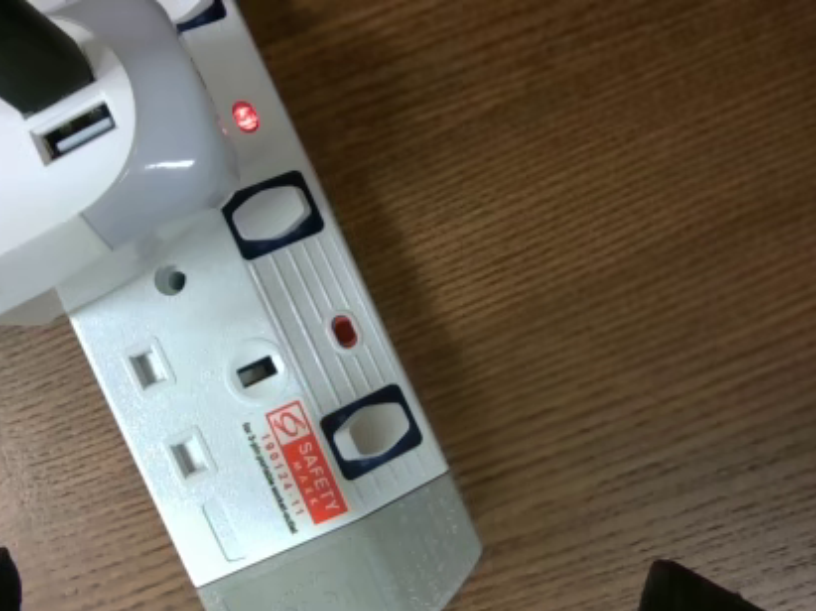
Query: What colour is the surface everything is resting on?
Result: The surface is brown.
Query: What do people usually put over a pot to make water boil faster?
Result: A lid
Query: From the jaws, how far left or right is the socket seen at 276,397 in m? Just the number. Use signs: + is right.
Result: -0.012
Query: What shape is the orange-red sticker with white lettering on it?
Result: Rectangle
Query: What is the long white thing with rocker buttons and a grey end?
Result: A power strip
